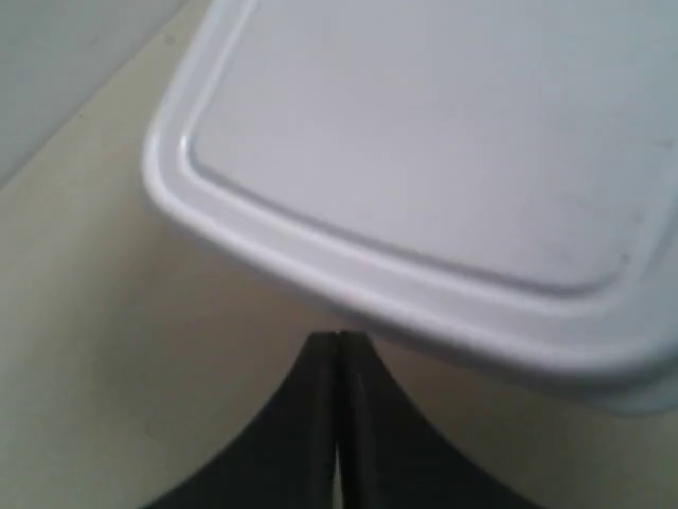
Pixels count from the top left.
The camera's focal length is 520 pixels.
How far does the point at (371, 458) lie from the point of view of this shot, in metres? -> Approximately 0.070m.
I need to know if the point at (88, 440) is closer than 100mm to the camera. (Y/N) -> N
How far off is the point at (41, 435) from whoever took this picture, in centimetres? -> Around 19.5cm.
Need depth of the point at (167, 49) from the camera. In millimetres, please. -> Roughly 244mm from the viewpoint.
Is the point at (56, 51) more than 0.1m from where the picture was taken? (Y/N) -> Y
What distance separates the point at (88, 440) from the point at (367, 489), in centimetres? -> It comes to 16.0cm.
